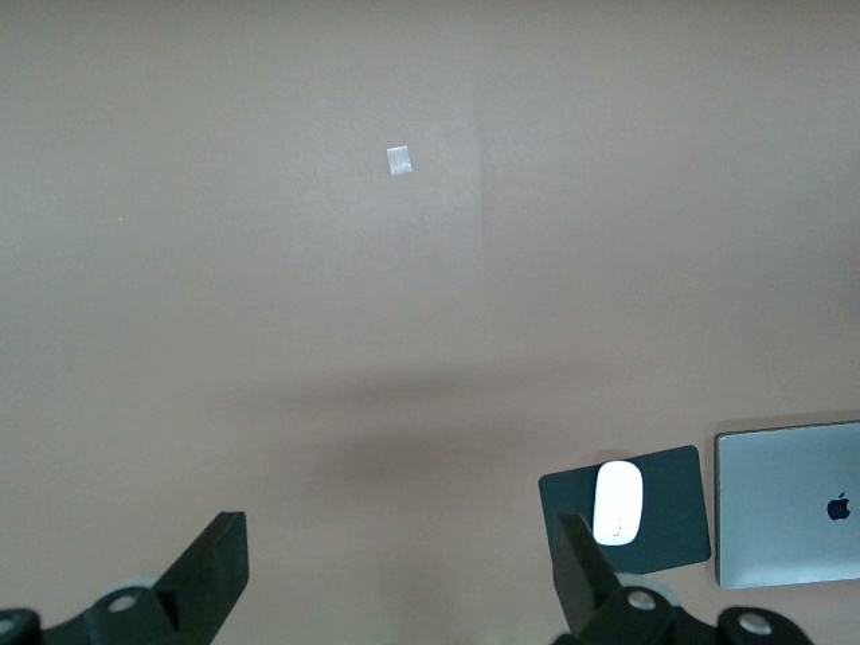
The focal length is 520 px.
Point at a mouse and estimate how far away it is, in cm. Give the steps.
Position in the image: (613, 527)
Endpoints: (615, 544), (621, 461)
Size in the image = sqrt((621 - 615)^2 + (544 - 461)^2) = 83 px
True size ≈ 10.8 cm
Depth = focal length * true size / size in the image = 520 * 10.8 / 83 = 67.7 cm
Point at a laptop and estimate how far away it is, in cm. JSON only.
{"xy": [786, 480], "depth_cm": 66.0}
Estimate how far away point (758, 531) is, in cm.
67.0
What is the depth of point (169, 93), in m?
0.58
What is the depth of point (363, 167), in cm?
59.5
